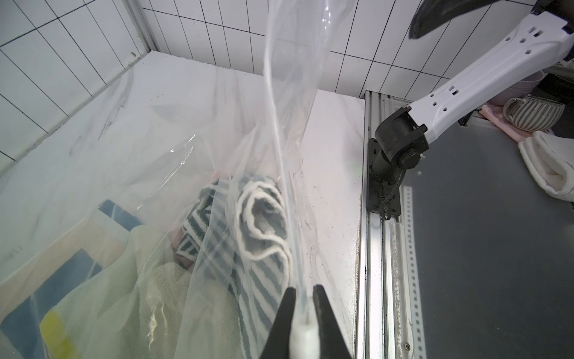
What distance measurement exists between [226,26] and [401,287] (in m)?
0.749

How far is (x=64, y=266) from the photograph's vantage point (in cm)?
31.7

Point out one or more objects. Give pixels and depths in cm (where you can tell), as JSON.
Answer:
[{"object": "ribbed grey mug", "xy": [534, 113]}, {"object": "pink cloth", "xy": [497, 123], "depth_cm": 57.1}]

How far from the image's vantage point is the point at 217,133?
0.482m

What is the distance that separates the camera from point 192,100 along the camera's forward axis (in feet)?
1.745

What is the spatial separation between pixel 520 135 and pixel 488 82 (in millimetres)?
415

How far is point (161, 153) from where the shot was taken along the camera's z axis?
43.8 centimetres

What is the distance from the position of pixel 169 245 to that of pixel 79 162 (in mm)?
270

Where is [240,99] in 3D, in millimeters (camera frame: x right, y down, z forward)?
(-148, -205, 552)

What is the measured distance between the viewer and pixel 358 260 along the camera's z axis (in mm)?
367

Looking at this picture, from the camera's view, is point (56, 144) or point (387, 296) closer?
point (387, 296)

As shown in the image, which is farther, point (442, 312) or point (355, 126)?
point (355, 126)

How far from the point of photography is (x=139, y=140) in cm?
44.9

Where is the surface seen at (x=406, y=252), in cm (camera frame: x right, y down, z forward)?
(21.2, 13.0, 38.2)

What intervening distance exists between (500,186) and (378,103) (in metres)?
0.349

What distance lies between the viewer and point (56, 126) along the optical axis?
45.5 centimetres

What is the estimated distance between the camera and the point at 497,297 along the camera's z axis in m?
0.354

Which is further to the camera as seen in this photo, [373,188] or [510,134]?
[510,134]
